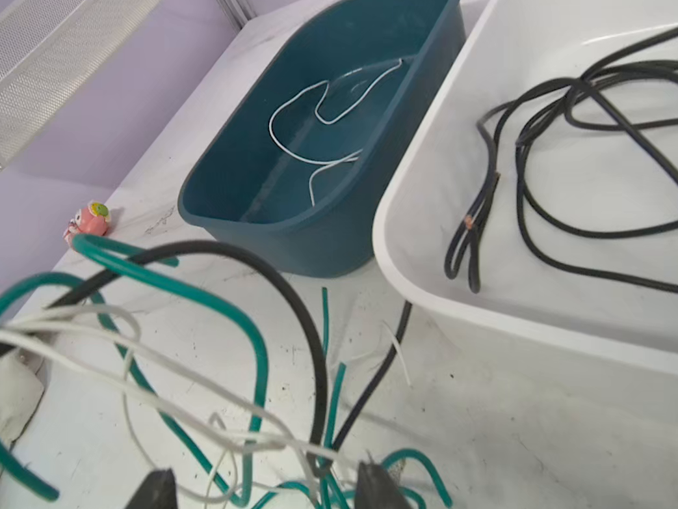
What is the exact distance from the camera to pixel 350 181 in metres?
0.234

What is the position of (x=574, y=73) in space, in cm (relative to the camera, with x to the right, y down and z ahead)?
(14.2, -10.6, 30.0)

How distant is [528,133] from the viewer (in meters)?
0.269

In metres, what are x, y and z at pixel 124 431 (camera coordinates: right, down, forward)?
(-0.153, 0.117, 0.291)

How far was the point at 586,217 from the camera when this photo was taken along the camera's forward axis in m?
0.240

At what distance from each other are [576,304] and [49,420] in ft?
1.254

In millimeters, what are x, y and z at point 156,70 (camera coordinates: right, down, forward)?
(-293, -275, 650)

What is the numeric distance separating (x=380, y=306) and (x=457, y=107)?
11.0cm

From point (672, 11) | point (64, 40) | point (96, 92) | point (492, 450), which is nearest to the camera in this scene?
point (492, 450)

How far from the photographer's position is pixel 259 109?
1.234 ft

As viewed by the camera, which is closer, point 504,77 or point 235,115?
point 504,77

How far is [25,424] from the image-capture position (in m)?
0.342

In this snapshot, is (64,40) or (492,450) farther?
(64,40)

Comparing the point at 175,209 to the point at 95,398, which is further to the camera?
the point at 175,209

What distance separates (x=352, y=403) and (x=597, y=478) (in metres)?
0.102

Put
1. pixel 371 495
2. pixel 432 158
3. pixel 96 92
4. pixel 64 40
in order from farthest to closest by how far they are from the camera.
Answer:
pixel 96 92
pixel 64 40
pixel 432 158
pixel 371 495

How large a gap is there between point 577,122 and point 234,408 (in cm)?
25.2

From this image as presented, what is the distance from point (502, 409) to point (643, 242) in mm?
94

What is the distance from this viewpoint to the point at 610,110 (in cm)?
25.7

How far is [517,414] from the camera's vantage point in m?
0.203

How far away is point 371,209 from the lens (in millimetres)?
258

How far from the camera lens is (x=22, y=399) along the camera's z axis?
34.7 cm

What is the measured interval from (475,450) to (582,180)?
0.142 m
